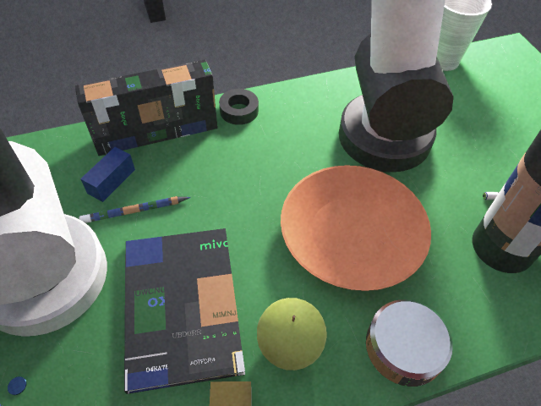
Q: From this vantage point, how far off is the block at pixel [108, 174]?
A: 24.7 inches
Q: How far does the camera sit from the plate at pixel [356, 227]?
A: 24.4 inches
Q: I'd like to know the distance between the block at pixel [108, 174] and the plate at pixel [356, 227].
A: 12.8 inches
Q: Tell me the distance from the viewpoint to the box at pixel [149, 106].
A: 25.6 inches
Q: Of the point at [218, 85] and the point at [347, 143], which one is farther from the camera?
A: The point at [218, 85]
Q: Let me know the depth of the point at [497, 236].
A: 22.0 inches
